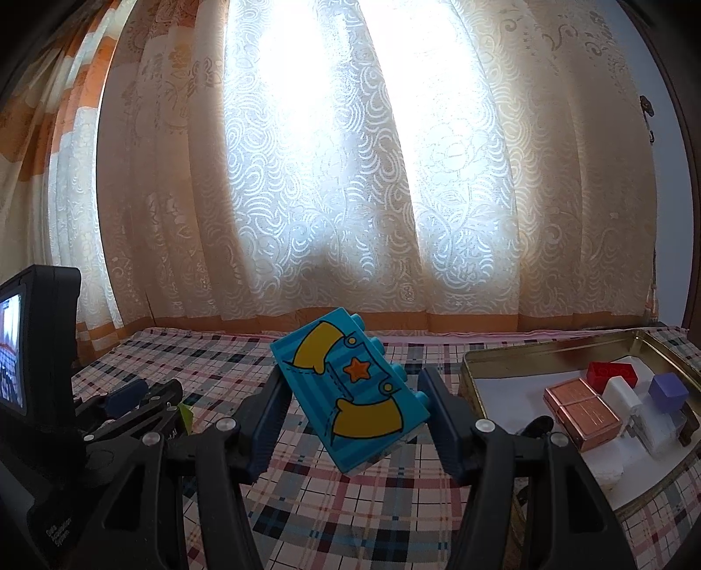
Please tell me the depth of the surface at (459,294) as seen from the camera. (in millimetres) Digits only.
357

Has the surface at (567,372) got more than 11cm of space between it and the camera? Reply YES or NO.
YES.

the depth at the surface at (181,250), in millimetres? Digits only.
416

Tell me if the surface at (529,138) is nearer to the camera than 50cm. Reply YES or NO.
YES.

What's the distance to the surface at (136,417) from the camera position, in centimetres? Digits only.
10.1

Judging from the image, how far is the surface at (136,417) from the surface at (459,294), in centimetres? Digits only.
37.6

